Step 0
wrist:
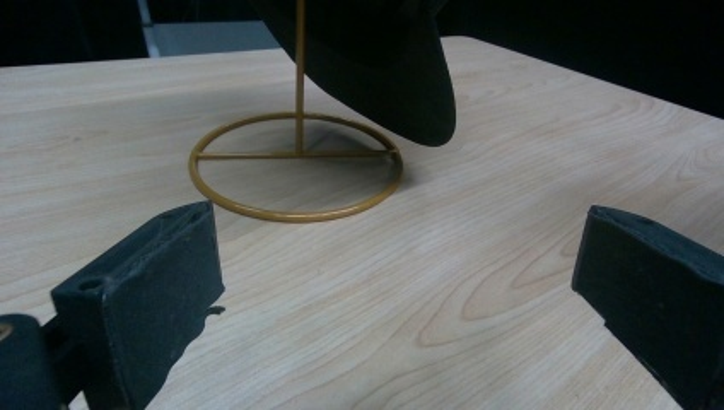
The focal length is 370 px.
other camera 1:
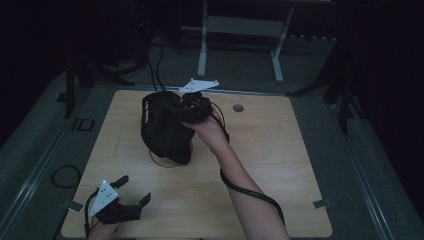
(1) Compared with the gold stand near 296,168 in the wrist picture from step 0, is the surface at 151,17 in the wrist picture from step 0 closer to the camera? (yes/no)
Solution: No.
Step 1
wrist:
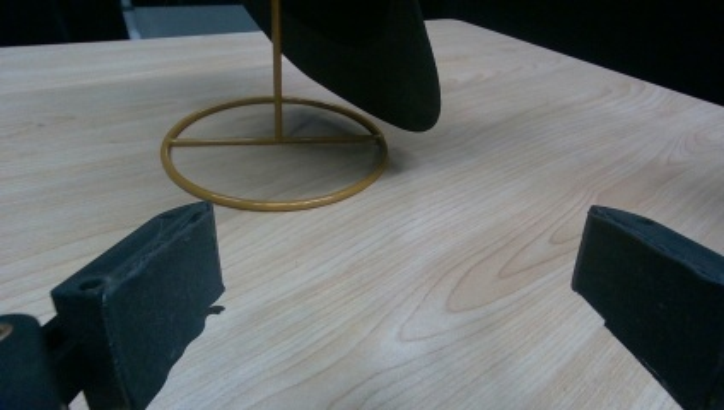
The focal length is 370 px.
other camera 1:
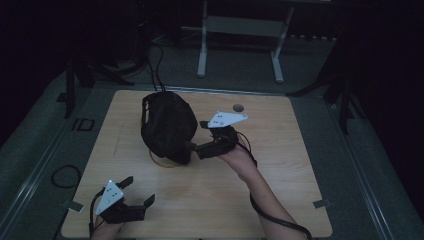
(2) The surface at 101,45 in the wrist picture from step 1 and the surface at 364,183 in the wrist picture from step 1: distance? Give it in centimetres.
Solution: 39.0
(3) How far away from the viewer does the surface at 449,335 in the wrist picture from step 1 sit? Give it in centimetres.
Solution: 16.1
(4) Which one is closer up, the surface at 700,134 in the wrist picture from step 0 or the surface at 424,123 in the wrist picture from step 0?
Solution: surface at 424,123 in the wrist picture from step 0
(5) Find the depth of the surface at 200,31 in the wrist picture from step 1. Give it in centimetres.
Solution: 159.7
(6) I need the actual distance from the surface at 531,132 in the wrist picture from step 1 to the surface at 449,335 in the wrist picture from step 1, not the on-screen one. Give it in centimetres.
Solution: 24.5
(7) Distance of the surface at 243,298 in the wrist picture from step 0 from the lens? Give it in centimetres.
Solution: 17.8
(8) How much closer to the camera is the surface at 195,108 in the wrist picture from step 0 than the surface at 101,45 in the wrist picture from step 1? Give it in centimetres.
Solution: 7.2
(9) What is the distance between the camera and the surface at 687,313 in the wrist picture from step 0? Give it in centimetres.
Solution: 6.4
